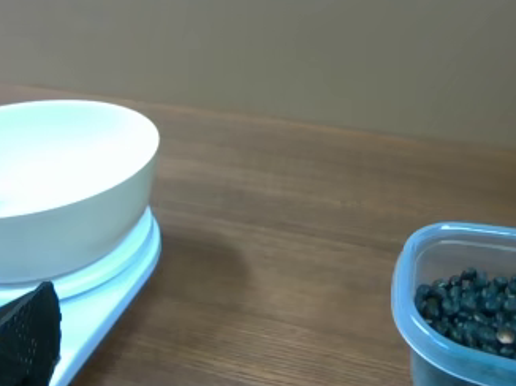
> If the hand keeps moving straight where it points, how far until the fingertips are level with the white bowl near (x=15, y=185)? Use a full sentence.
Ignoring sideways offset, the white bowl near (x=15, y=185) is ahead of the fingertips along the tool axis by 10.5 inches.
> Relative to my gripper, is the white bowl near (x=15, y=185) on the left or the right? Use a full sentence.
Relative to my fingers, the white bowl near (x=15, y=185) is on my left.
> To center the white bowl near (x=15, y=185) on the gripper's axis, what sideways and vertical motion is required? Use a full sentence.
Aligning the claw with the white bowl near (x=15, y=185) in the end effector's frame takes 9.0 inches to the left and 5.1 inches down.
